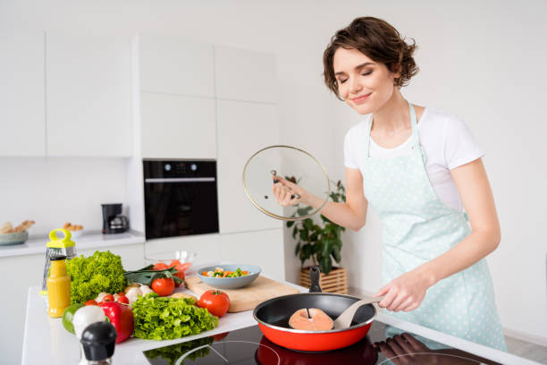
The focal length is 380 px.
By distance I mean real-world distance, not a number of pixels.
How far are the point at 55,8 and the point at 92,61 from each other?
0.67 metres

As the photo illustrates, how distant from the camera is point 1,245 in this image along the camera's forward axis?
258 cm

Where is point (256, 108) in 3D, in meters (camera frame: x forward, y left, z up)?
(3.39, 0.15, 0.65)

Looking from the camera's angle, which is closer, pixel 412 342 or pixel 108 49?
pixel 412 342

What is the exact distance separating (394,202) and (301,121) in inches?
120

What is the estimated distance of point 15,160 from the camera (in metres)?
2.94

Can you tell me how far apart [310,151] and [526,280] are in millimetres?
2391

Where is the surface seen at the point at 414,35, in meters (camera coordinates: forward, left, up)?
(3.55, -1.31, 1.36)

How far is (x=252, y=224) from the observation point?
333 centimetres

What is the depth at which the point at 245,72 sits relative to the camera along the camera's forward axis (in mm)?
3324

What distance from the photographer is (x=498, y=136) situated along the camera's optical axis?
115 inches

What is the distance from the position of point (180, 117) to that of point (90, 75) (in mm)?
724

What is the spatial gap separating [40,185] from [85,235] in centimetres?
52

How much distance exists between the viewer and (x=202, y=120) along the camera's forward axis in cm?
311

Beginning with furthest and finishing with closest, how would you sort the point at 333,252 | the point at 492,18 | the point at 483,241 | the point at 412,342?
the point at 333,252 > the point at 492,18 > the point at 483,241 > the point at 412,342

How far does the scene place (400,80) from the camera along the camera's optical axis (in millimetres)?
1294

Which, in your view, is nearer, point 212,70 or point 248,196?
point 248,196

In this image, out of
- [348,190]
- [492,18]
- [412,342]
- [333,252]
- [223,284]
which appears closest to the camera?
[412,342]

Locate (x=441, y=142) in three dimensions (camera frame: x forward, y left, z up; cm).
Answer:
(125, -55, 13)

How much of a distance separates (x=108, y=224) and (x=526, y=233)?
3187 mm

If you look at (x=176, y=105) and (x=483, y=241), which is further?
(x=176, y=105)

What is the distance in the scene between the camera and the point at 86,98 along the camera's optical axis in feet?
9.45

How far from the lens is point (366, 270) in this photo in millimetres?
4203
